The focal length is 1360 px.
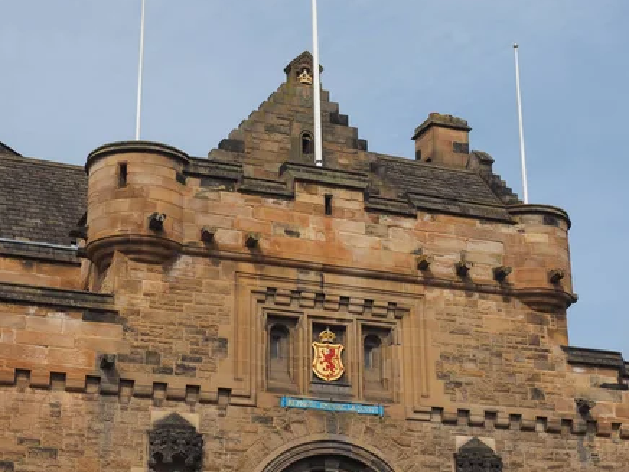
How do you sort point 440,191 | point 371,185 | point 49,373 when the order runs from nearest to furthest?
point 49,373 → point 371,185 → point 440,191

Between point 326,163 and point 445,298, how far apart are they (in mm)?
3619

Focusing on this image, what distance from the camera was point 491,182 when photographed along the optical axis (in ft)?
106

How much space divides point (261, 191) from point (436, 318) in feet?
12.9

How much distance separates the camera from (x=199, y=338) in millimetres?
22782

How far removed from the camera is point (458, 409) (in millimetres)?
24158

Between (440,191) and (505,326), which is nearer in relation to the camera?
(505,326)

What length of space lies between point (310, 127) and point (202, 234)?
4.34 metres

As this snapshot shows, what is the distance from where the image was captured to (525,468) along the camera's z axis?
2438 centimetres

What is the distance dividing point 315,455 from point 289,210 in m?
4.36

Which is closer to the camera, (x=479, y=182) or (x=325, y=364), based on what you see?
(x=325, y=364)

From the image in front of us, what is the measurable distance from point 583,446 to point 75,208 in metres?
11.5

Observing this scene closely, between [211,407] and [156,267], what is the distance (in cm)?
254

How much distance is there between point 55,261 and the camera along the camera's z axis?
2577 centimetres

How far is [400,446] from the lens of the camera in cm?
2356

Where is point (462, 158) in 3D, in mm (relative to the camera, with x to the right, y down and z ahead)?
(3786, -1995, 34816)

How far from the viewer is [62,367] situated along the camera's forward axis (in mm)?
21593

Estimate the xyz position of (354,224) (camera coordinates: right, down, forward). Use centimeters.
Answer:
(72, -21, 2451)

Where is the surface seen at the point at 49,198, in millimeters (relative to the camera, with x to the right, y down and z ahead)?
(-5595, -793, 28610)

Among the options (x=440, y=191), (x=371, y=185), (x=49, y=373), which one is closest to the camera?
(x=49, y=373)

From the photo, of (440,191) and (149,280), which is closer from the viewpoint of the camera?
(149,280)

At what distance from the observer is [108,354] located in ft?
71.9

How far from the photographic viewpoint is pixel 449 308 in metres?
24.8
